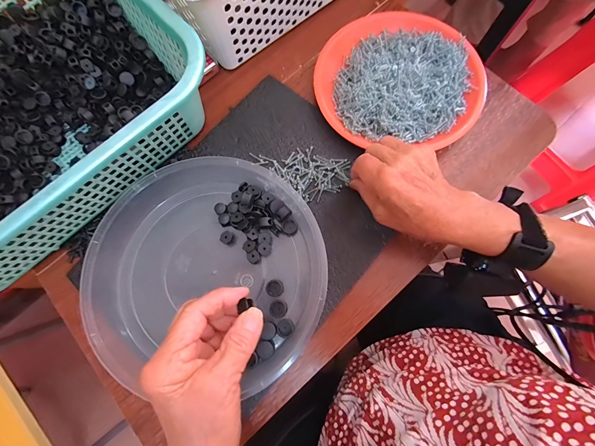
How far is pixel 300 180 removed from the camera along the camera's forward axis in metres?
0.329

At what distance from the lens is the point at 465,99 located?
1.088 ft

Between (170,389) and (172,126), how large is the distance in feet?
0.806

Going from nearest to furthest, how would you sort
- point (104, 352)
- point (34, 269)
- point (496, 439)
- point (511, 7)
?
point (496, 439) < point (104, 352) < point (34, 269) < point (511, 7)

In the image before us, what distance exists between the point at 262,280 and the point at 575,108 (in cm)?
119.3

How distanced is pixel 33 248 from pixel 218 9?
0.315 metres

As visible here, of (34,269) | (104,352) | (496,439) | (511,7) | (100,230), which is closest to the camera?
(496,439)

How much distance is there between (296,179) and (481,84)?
240 millimetres

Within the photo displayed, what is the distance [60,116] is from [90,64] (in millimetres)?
78

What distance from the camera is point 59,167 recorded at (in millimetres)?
354

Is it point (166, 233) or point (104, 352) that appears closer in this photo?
point (104, 352)

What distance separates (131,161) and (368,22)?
333 mm

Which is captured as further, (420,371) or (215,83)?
(215,83)

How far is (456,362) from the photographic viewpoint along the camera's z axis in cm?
31.6

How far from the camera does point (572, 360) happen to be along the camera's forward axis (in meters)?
0.474

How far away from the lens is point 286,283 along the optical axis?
0.304 m

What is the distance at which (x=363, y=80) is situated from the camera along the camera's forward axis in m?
0.335

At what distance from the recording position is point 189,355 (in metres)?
0.188

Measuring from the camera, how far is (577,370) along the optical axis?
0.463 metres

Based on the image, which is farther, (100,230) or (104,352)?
(100,230)

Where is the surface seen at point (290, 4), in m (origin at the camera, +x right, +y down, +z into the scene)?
(-0.009, -0.267, 0.349)

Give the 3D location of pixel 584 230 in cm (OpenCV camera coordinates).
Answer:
(25.6, 0.6, 25.6)

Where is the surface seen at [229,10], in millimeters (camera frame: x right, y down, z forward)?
(-72, -225, 304)
